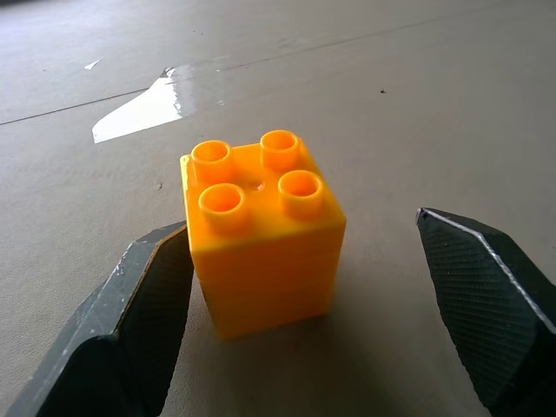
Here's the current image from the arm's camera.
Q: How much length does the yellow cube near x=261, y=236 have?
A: 5.1 centimeters.
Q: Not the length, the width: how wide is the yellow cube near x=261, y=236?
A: 3.4 centimeters.
